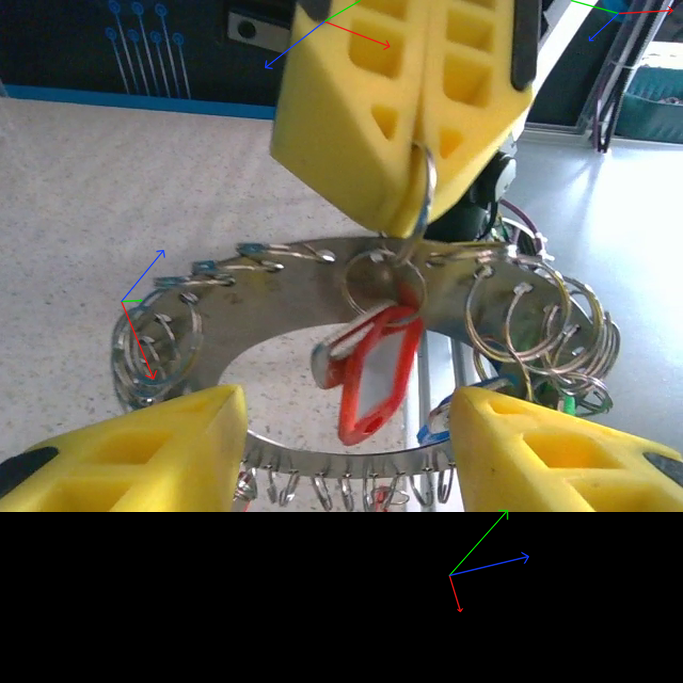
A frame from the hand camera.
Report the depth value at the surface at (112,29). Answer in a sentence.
The range from the camera to the surface at (112,29) is 64.6 cm.
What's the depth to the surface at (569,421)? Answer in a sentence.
The estimated depth of the surface at (569,421) from the camera is 7.2 cm.
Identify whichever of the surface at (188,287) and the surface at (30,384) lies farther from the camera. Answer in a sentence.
Comparing the surface at (188,287) with the surface at (30,384), the object at greater depth is the surface at (30,384).
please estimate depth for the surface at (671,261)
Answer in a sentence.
The photo places the surface at (671,261) at a depth of 44.7 cm.
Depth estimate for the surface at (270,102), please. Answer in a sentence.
The camera is separated from the surface at (270,102) by 70.0 cm.
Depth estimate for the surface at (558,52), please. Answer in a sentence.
The z-distance from the camera to the surface at (558,52) is 34.3 cm.
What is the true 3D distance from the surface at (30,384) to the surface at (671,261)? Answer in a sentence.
Between the surface at (30,384) and the surface at (671,261), the distance is 61.9 cm.
